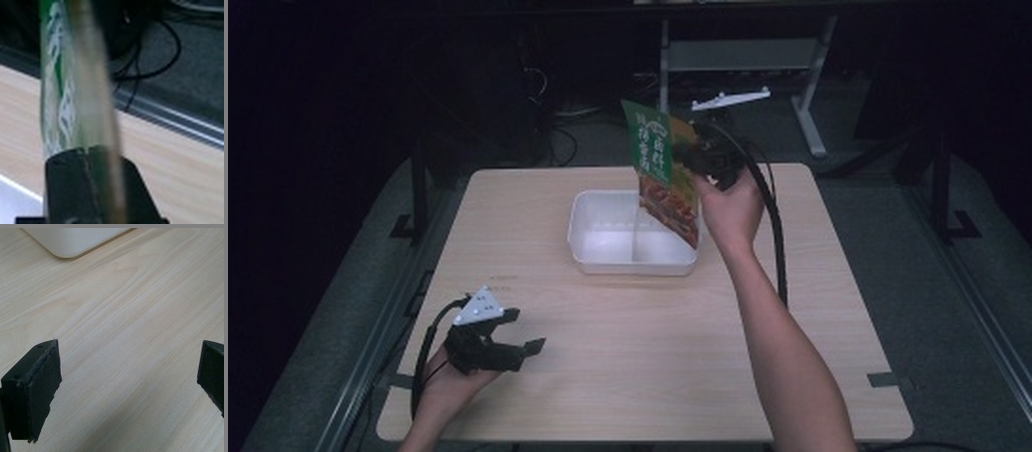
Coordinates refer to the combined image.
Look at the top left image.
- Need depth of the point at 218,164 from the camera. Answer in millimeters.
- 442 mm
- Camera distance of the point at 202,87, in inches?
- 58.6 in
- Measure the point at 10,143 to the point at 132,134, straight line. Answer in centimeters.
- 11.4 cm
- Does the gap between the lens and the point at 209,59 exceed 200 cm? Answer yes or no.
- no
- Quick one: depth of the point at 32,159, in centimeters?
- 44.2 cm
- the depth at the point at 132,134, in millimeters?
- 465 mm
